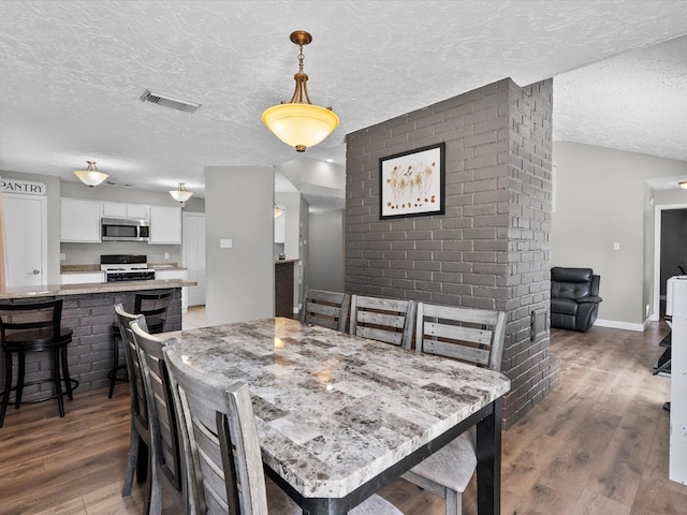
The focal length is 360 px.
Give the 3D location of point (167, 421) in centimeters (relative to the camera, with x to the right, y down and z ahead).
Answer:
(-57, 53, 116)

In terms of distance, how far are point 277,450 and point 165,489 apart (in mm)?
756

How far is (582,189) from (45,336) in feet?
23.2

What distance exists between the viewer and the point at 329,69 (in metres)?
2.25

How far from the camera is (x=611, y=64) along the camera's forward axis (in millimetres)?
2779

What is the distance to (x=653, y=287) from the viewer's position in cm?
614

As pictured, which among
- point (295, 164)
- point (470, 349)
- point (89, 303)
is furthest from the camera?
point (295, 164)

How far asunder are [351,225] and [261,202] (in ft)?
6.07

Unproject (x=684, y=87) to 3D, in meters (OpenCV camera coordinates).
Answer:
(2.81, -1.40, 2.97)

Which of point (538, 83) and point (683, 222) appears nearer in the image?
point (538, 83)

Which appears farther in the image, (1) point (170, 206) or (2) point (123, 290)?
(1) point (170, 206)

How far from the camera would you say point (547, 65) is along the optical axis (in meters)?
2.18

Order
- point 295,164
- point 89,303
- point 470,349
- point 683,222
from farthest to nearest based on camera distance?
point 683,222
point 295,164
point 89,303
point 470,349

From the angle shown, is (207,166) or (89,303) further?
(207,166)

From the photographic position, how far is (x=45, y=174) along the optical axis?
5.29m

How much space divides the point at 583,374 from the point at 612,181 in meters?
3.62

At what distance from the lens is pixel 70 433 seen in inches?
92.3

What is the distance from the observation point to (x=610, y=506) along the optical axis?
1677 mm

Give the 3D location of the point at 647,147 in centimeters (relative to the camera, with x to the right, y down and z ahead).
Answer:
(408, -148, 484)

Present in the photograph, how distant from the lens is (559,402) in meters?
2.84

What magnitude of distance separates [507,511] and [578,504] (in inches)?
14.1

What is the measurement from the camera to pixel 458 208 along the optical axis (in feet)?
8.53

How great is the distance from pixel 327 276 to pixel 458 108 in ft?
24.1
